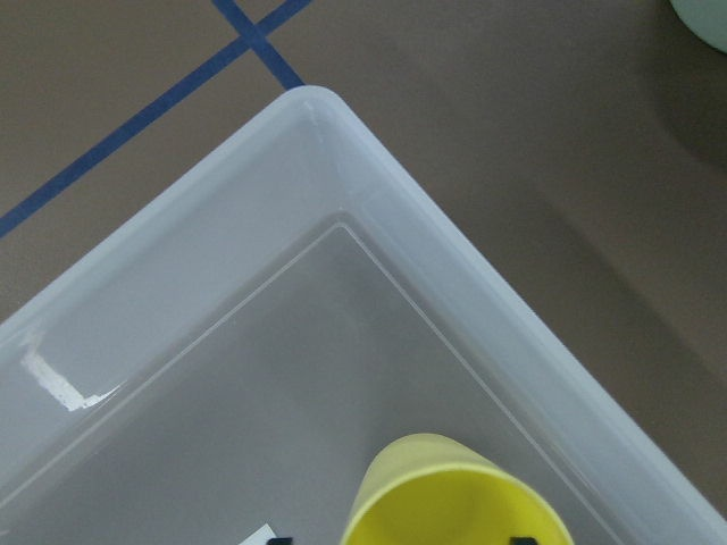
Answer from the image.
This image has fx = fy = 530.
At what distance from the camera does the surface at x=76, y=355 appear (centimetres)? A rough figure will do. 21cm.
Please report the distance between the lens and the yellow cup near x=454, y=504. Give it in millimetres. 237mm.
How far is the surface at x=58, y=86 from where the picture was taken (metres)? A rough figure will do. 0.29m.
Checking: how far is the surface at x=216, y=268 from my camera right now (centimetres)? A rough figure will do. 24cm.
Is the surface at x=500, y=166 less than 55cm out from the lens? Yes.
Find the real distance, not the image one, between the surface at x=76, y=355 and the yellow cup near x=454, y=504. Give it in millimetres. 173mm.
